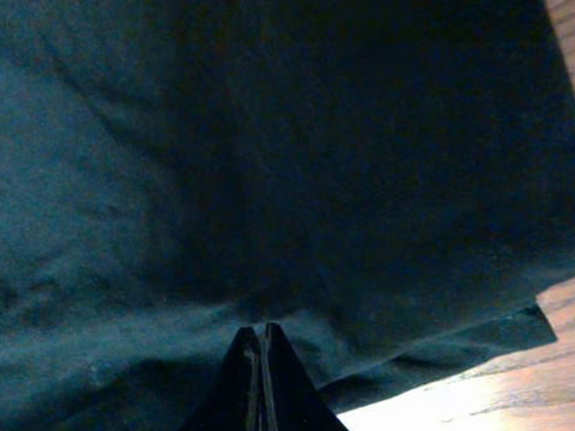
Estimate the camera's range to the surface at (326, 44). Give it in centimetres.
Its depth is about 9.0 centimetres.
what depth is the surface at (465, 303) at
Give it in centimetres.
10.8 centimetres from the camera.
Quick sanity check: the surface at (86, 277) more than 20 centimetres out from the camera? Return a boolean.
False
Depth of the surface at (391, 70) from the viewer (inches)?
It's about 3.6 inches away.
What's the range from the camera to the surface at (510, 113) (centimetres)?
Depth: 9.5 centimetres.
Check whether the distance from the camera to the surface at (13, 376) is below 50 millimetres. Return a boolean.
False
